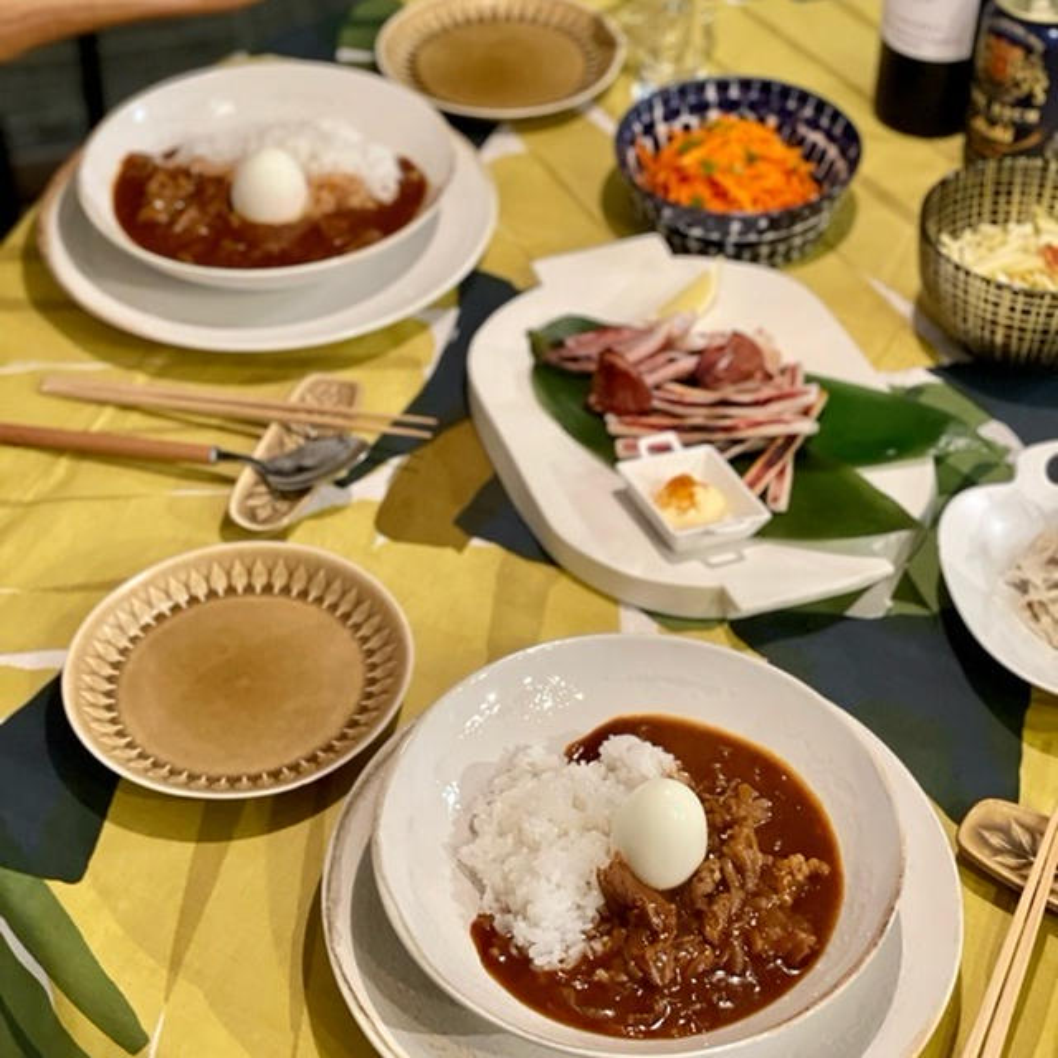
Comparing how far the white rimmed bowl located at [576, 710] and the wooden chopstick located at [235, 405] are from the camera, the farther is the wooden chopstick.
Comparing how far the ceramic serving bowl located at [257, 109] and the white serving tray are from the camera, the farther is the ceramic serving bowl.
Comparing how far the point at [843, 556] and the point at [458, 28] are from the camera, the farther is the point at [458, 28].
